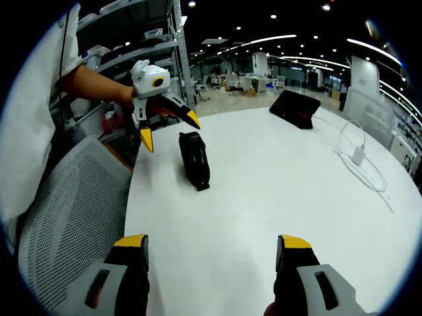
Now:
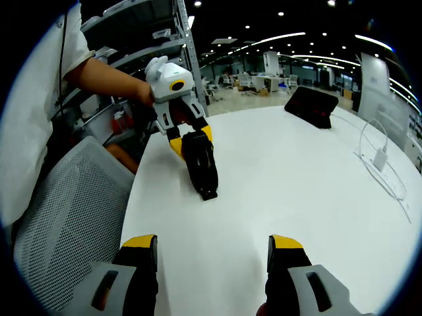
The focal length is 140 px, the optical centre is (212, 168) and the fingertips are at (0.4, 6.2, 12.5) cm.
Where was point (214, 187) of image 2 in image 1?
[206, 179]
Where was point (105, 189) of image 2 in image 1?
[105, 187]
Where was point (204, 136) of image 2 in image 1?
[197, 137]
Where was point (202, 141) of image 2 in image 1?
[197, 140]
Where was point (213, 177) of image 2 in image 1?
[206, 171]
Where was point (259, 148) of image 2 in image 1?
[245, 147]
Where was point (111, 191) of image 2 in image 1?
[110, 188]
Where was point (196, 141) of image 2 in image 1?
[192, 141]
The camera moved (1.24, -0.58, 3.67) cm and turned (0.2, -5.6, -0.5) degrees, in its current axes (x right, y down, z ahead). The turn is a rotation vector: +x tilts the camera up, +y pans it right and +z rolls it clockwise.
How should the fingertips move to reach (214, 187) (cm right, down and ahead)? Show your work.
Match in image 1: (206, 179)
Lens distortion: small
Without the rotation = (206, 179) rotated by (-0.2, 5.6, 0.5) degrees = (220, 180)
Shift in y = 180 - 187 = -7 px, too small to triangulate
Depth ≈ 21.9 cm
Right of the camera = (x - centre x) · depth / focal length = (214 - 212) · 21.9 / 140 = 0.3 cm
Down from the camera = (y - centre y) · depth / focal length = (187 - 168) · 21.9 / 140 = 3.0 cm
From the fingertips = (right, down, depth) - fingertips = (0.3, 3.0, 21.9) - (0.4, 6.2, 12.5) = (-0.1, -3.2, 9.4) cm
Would the fingertips close on that exact spot? no
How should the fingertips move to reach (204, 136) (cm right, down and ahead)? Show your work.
Match in image 1: (197, 137)
Lens distortion: small
Without the rotation = (197, 137) rotated by (-0.2, 5.6, 0.5) degrees = (211, 138)
Shift in x = 211 - 204 = 7 px, too small to triangulate
Depth ≈ 20.8 cm
Right of the camera = (x - centre x) · depth / focal length = (204 - 212) · 20.8 / 140 = -1.2 cm
Down from the camera = (y - centre y) · depth / focal length = (136 - 168) · 20.8 / 140 = -4.8 cm
From the fingertips = (right, down, depth) - fingertips = (-1.2, -4.8, 20.8) - (0.4, 6.2, 12.5) = (-1.6, -11.0, 8.3) cm
Would the fingertips close on that exact spot? no
